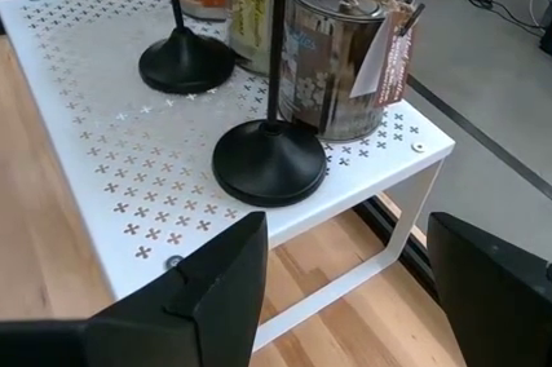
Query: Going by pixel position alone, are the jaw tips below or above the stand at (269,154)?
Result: below
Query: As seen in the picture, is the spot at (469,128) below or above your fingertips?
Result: above
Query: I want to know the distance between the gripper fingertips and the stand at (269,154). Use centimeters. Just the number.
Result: 13.3
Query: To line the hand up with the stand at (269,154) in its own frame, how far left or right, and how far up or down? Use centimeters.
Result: 3.7 left, then 2.6 down
